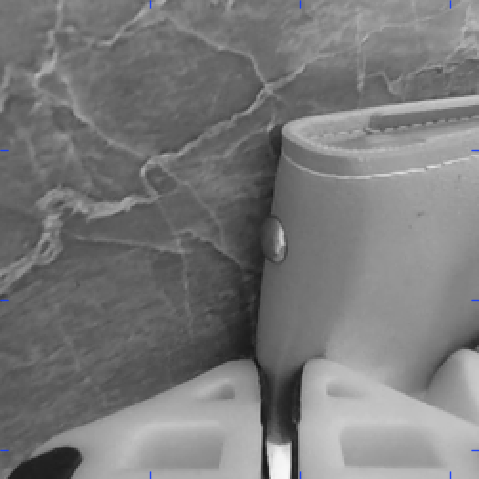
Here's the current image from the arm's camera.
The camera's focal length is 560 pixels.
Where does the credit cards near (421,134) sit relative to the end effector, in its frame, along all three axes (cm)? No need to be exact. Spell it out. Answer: Right by two centimetres / up by four centimetres / forward by zero centimetres.
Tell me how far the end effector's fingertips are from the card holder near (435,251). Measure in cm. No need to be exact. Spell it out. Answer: Three centimetres.
